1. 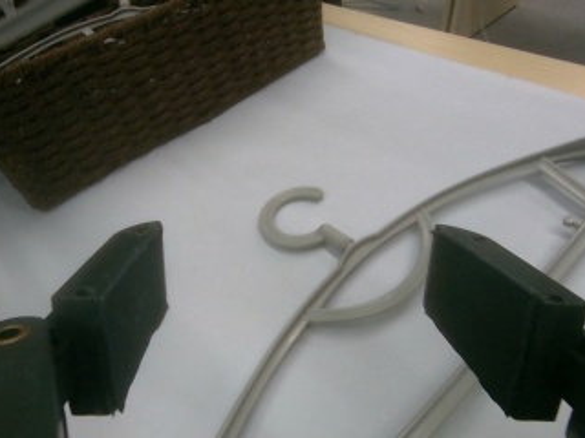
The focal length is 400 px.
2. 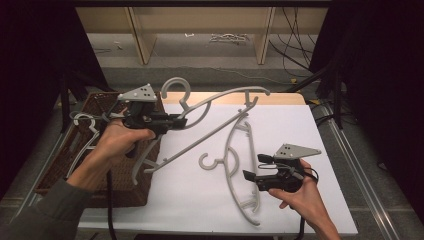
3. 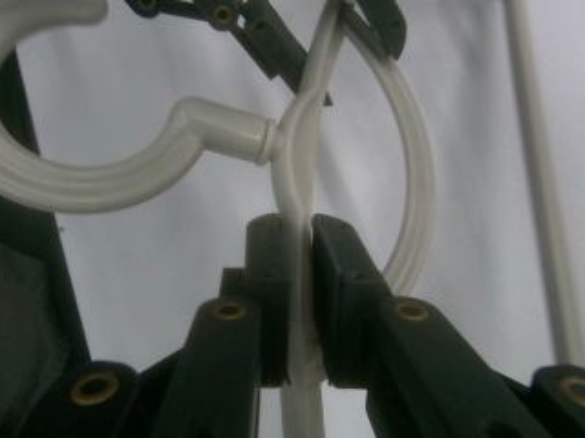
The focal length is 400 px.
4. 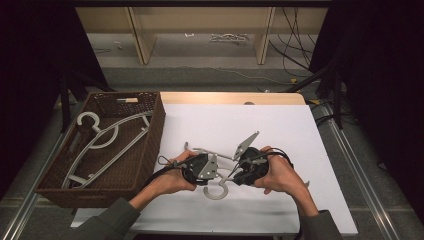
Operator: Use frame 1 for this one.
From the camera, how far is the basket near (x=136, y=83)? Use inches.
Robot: 13.6 inches
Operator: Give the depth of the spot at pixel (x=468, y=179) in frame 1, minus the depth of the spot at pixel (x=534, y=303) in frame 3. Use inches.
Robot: 4.8 inches
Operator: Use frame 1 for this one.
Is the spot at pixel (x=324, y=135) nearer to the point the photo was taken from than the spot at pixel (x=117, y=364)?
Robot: no
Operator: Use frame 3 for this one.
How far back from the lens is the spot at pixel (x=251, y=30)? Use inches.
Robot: 4.8 inches
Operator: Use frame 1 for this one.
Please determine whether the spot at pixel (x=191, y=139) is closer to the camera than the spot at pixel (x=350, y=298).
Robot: no
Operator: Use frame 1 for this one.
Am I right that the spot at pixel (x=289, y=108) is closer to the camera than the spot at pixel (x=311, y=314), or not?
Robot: no
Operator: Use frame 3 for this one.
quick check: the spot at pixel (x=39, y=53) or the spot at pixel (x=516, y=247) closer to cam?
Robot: the spot at pixel (x=516, y=247)
